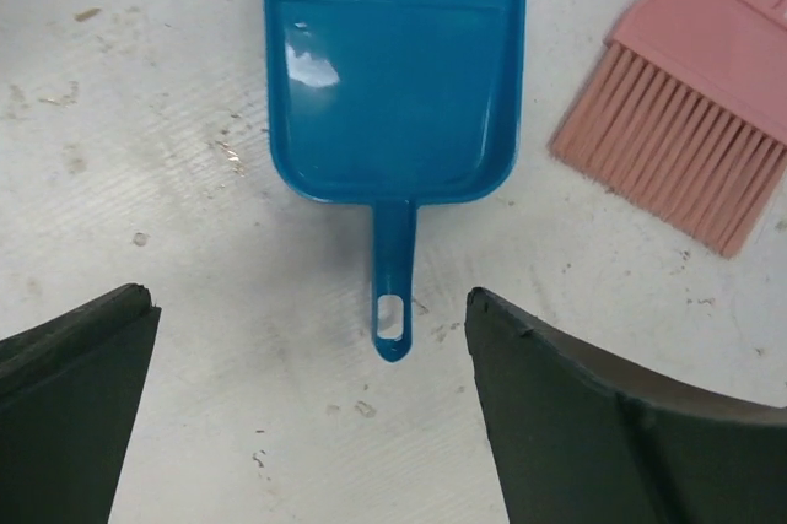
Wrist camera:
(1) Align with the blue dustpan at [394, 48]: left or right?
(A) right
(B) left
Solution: A
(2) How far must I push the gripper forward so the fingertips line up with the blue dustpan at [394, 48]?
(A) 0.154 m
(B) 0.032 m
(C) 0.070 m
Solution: A
